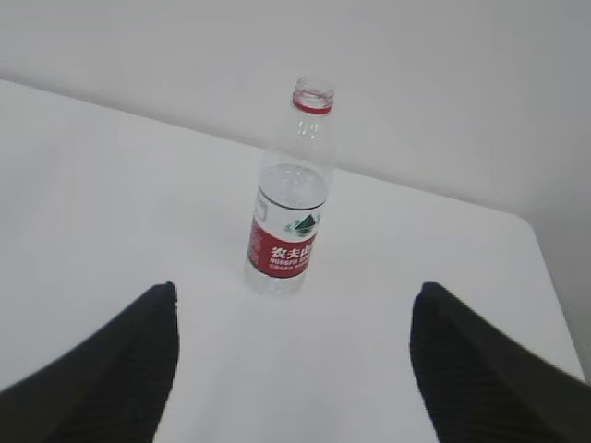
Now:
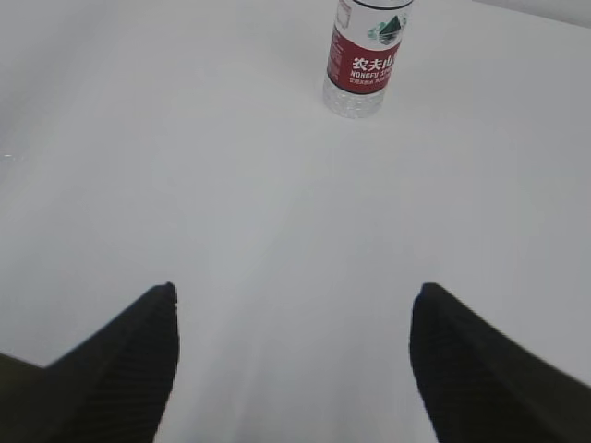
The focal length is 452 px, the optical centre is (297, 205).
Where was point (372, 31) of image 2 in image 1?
[288, 227]
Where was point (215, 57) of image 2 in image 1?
[135, 235]
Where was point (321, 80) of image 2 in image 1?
[243, 263]
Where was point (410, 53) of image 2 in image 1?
[329, 230]
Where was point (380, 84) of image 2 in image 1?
[299, 269]
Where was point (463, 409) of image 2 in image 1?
on the gripper
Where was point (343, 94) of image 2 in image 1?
[265, 277]
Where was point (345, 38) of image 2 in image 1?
[264, 230]
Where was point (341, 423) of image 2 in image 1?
out of view
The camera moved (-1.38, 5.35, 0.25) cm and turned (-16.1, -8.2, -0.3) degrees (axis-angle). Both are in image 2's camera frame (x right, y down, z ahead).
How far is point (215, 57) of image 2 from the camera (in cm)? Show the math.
Match in image 1: (135, 235)
Lens distortion: small
Corrected for the turn = (135, 235) rotated by (16.1, 8.2, 0.3) degrees = (203, 107)
Disparity in y = 107 - 57 = 50 px
Pixels from centre = 107 - 205 = -98 px
Depth = (focal length · move down - pixels from centre · move ahead) / disparity = (452 · 5.35 - (-98) · 0.25) / 50 = (2418.2 - (-24.5)) / 50 = 2442.7 / 50 = 48.9 cm
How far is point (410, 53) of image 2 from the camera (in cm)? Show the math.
Match in image 1: (329, 230)
Lens distortion: small
Corrected for the turn = (329, 230) rotated by (16.1, 8.2, 0.3) degrees = (397, 100)
Disparity in y = 100 - 53 = 47 px
Pixels from centre = 100 - 205 = -105 px
Depth = (focal length · move down - pixels from centre · move ahead) / disparity = (452 · 5.35 - (-105) · 0.25) / 47 = (2418.2 - (-26.25)) / 47 = 2444.45 / 47 = 52.0 cm
